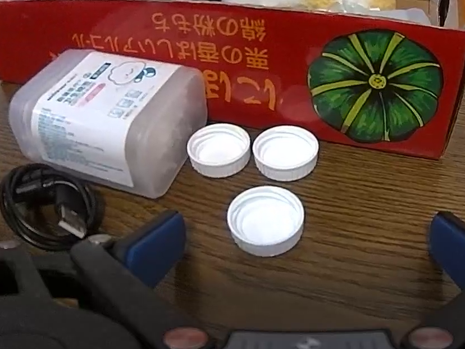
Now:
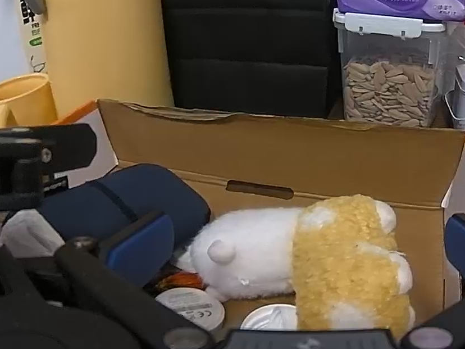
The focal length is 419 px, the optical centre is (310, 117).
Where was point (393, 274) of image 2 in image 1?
out of view
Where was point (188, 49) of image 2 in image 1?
out of view
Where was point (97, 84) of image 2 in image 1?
out of view
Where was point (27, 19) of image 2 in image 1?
out of view
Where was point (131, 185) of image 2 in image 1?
out of view
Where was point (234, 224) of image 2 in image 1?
out of view
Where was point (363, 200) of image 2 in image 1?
out of view
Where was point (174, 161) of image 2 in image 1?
out of view
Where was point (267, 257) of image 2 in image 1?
out of view
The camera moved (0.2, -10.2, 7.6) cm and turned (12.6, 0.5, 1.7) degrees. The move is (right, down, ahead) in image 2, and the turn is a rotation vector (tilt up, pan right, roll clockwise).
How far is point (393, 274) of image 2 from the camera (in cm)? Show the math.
Match in image 1: out of view, so can't triangulate
Estimated depth ≈ 17.5 cm
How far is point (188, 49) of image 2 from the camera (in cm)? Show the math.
Match in image 1: out of view, so can't triangulate
Estimated depth ≈ 49.6 cm
